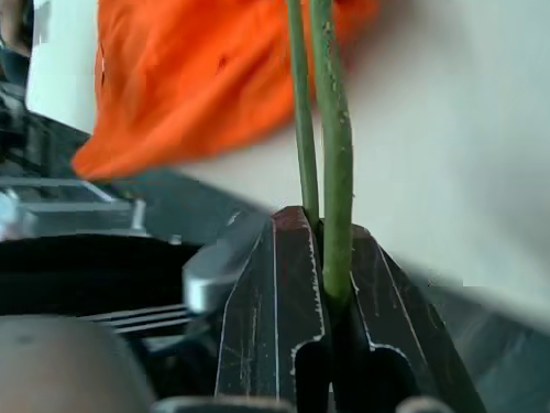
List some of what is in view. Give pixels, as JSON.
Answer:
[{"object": "olive wire", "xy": [329, 154]}]

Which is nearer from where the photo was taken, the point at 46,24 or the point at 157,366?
the point at 157,366

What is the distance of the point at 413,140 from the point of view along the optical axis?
0.169 m

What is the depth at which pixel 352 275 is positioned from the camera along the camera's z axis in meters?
0.067

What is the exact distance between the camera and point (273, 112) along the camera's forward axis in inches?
7.91

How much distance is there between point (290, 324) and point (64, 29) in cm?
59.9

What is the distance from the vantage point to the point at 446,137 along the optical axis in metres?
0.159

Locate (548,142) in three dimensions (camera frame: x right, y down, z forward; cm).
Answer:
(8.7, -2.0, 13.5)

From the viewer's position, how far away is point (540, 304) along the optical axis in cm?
13.5

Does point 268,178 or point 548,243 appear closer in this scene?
point 548,243

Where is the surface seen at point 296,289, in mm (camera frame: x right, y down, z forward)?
(3, 12, 64)

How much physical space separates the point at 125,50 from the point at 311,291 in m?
0.359

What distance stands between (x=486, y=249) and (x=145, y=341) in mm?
276

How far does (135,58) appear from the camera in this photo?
0.348 m

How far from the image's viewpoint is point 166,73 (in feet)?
0.925

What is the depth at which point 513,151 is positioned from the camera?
0.143m

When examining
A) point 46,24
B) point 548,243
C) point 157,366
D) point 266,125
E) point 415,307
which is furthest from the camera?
point 46,24

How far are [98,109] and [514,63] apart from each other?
0.363 metres
